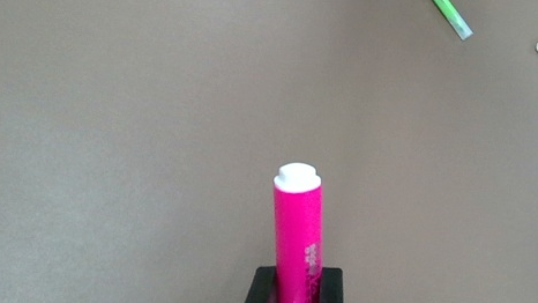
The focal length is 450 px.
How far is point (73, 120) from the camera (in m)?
0.351
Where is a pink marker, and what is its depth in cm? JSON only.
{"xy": [297, 184], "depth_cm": 14.0}
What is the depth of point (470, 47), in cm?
57.9
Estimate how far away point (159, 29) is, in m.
0.410
